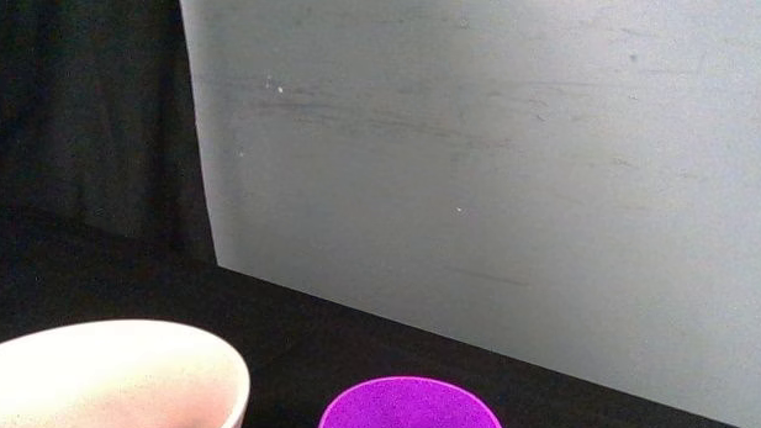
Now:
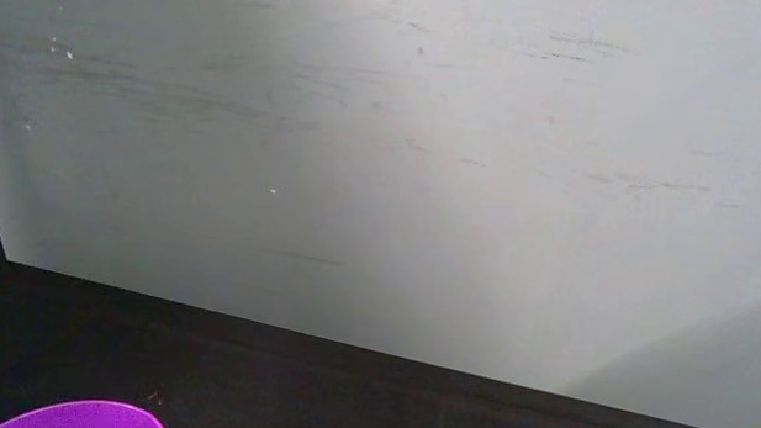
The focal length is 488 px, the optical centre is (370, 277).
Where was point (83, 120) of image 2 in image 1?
[287, 146]
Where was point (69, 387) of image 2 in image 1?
[306, 392]
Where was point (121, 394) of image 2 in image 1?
hidden
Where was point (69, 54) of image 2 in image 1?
[280, 89]
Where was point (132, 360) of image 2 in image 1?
[355, 371]
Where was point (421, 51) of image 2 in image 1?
[633, 58]
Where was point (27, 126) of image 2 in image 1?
[241, 153]
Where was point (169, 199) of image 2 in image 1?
[358, 217]
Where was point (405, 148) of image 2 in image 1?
[608, 163]
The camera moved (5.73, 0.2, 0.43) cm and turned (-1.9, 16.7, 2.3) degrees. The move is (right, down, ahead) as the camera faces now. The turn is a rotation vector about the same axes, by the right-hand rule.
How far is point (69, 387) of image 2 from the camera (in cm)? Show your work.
Match in image 1: (306, 392)
Lens distortion: small
With the camera's turn undone = (306, 392) rotated by (1.9, -16.7, -2.3) degrees = (157, 390)
Parallax in x = 157 - 69 = 88 px
Pixels from centre = 157 - 370 = -213 px
Depth = (focal length · move right - pixels from centre · move ahead) / parallax = (488 · 5.73 - (-213) · 0.43) / 88 = (2796.24 - (-91.59)) / 88 = 2887.83 / 88 = 32.8 cm
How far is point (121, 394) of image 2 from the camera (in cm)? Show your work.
Match in image 1: hidden, so can't triangulate
Depth ≈ 32.1 cm
